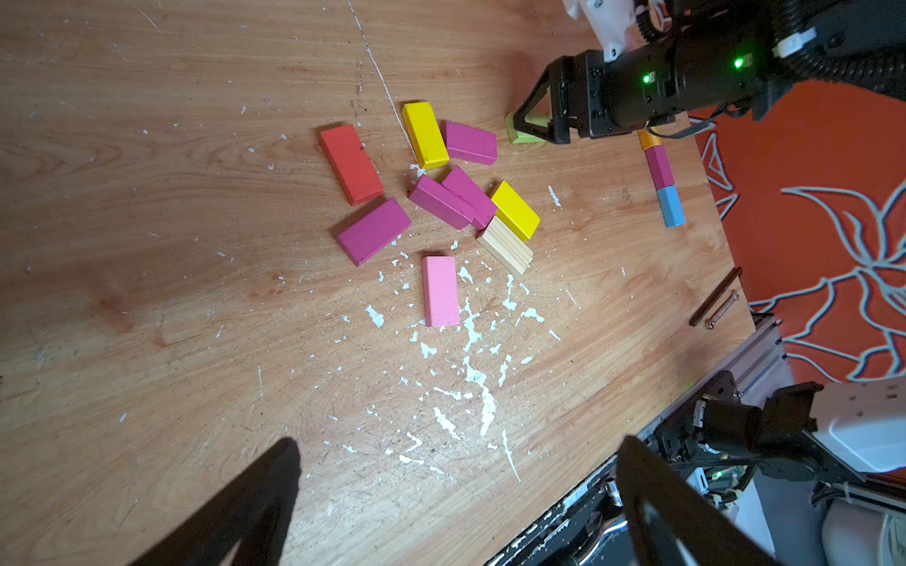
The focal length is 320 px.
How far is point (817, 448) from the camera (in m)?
0.325
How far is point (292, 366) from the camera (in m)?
0.240
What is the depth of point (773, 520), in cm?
49.9
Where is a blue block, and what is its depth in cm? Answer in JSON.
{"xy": [671, 207], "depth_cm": 47.0}
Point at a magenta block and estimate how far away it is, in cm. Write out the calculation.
Pixel: (373, 232)
Edges: (346, 252), (403, 210)
Span in pixels = √((403 − 346)² + (252 − 210)²) = 71 px
Physical span ≈ 6.0 cm
Depth = focal length × physical span ÷ span in pixels = 320 × 6.0 ÷ 71 = 27.0 cm
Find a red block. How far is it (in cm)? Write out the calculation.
Pixel: (354, 168)
Edges: (334, 171), (367, 155)
Span in pixels = √((367 − 334)² + (171 − 155)²) = 37 px
Physical span ≈ 3.1 cm
Depth = focal length × physical span ÷ span in pixels = 320 × 3.1 ÷ 37 = 26.8 cm
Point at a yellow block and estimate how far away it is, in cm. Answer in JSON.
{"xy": [420, 119], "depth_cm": 30.5}
